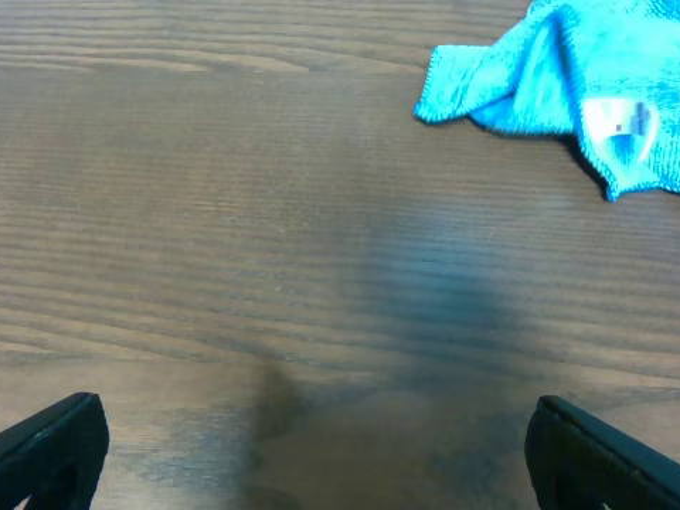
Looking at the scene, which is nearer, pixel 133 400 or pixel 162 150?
pixel 133 400

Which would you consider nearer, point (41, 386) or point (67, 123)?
point (41, 386)

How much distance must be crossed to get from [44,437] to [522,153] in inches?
9.35

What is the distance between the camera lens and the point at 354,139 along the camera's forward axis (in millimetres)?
248

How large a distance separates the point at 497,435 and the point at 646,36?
0.19 m

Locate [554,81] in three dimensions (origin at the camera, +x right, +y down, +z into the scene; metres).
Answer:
(0.103, -0.084, 0.226)

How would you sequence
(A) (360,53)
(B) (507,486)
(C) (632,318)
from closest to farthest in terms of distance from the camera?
1. (B) (507,486)
2. (C) (632,318)
3. (A) (360,53)

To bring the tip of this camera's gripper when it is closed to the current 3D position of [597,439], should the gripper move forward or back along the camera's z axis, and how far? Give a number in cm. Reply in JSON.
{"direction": "back", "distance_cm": 1.9}

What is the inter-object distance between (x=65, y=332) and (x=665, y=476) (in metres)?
0.21

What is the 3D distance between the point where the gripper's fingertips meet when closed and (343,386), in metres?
0.09

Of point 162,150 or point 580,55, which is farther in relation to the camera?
point 162,150

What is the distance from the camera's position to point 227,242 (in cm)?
21.6

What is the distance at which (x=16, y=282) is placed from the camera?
0.20 metres

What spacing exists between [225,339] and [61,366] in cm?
7.0

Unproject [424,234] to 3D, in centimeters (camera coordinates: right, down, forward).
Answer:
(3.9, -1.0, 21.9)

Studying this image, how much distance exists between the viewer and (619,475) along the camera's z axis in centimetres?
7.0

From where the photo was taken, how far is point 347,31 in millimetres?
293

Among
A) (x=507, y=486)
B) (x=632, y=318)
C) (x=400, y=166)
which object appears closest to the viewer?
(x=507, y=486)

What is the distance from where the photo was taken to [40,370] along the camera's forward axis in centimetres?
18.5

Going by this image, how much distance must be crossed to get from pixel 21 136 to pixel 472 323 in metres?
0.26

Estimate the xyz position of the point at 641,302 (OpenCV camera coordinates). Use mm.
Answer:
(128, 20, 203)

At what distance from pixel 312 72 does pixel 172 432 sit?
21.0cm

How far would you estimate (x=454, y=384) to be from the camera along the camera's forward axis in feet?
0.60

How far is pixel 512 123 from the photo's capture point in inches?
9.37

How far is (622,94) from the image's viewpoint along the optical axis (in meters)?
0.22

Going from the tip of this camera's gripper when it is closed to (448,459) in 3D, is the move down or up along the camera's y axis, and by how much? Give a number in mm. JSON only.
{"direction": "down", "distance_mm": 41}

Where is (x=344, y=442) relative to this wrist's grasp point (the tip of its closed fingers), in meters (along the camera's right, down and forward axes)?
(0.008, 0.037, 0.078)
